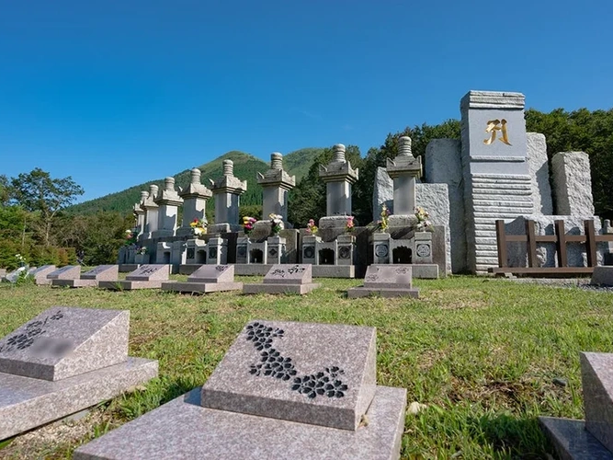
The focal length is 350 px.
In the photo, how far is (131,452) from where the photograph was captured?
1285 millimetres

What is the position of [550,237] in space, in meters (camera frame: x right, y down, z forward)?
(7.32, 0.23, 10.41)

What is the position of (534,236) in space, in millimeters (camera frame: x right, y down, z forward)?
(6695, 203, 10210)

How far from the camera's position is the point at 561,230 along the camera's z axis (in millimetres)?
10287

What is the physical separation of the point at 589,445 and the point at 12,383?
2822 millimetres

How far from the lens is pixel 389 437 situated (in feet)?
4.46

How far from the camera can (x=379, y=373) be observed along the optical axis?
246cm

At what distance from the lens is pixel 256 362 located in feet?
5.83

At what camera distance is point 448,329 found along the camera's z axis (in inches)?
133

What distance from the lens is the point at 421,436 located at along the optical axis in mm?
1739

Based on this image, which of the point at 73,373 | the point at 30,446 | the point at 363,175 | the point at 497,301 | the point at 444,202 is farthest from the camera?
the point at 363,175

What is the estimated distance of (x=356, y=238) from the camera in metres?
11.3

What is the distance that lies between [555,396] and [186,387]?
2284 millimetres

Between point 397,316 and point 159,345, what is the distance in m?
2.58

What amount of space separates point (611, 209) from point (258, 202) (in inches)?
2204

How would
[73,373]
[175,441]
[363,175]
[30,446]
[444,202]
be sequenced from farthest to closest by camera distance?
[363,175] → [444,202] → [73,373] → [30,446] → [175,441]

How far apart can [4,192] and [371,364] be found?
4741cm

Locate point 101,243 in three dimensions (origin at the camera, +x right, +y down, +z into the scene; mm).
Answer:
(-20700, 1349, 35576)

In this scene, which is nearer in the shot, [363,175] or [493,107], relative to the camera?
[493,107]

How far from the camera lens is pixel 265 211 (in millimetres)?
13148

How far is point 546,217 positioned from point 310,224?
8.16 m

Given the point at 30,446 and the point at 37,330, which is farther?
the point at 37,330

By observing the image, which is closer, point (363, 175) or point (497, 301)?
point (497, 301)
